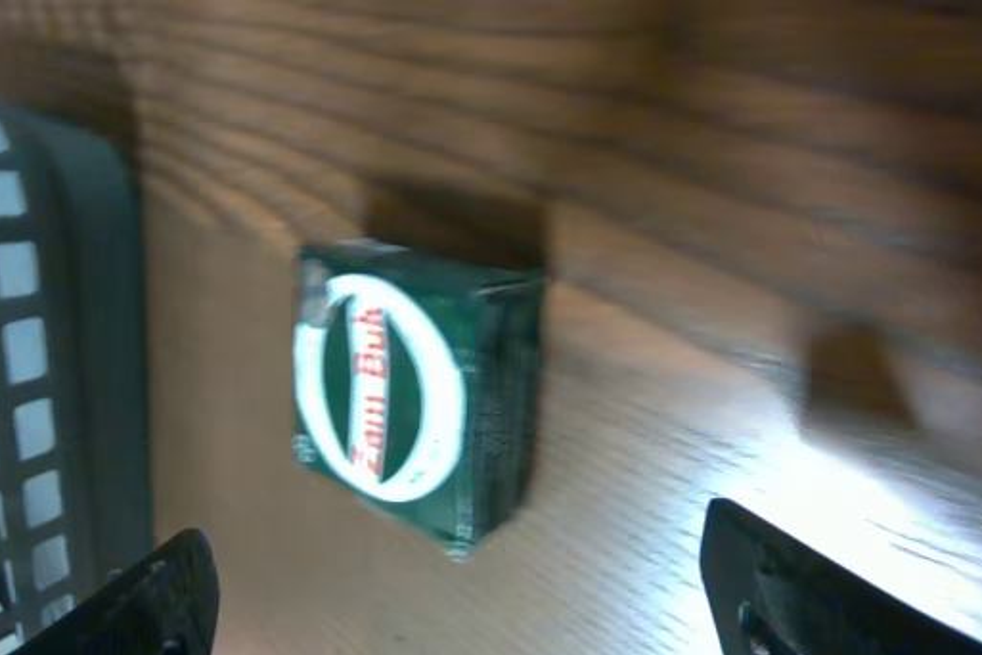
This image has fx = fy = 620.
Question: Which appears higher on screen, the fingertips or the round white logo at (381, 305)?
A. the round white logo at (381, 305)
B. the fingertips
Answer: A

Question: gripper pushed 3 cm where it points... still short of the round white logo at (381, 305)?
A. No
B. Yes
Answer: B

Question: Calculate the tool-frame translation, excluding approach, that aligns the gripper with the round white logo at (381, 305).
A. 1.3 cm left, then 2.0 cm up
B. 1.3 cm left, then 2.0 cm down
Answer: A

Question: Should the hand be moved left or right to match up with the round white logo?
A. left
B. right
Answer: A

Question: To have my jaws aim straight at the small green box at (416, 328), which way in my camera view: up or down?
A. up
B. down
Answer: A

